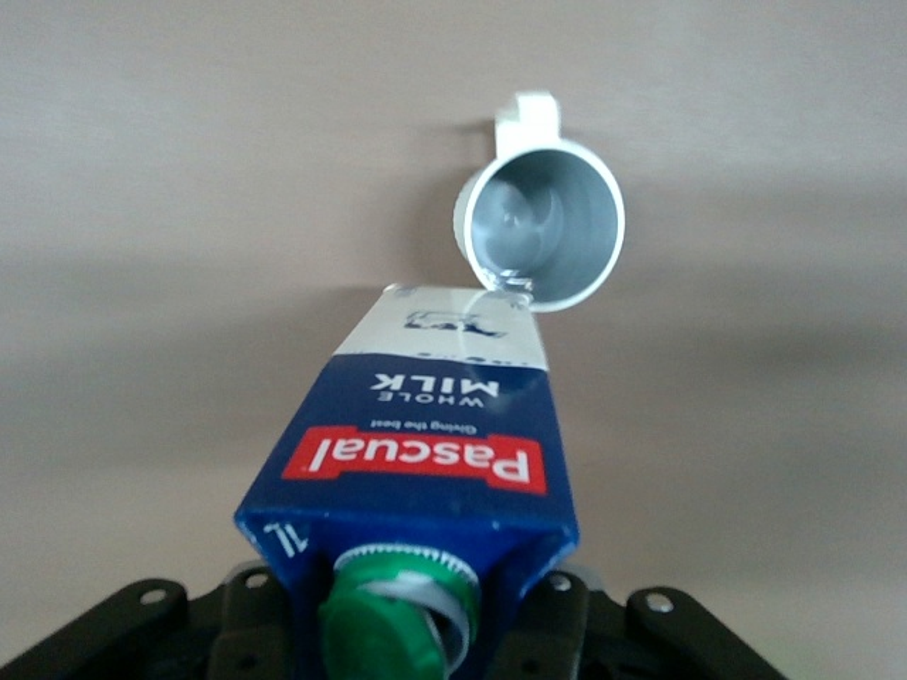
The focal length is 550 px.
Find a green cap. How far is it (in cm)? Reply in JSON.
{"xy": [379, 629], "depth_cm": 10.4}
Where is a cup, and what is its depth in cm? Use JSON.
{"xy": [540, 216], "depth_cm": 36.1}
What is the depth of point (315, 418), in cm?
13.7
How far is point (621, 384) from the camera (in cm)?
40.3
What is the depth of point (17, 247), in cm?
34.1
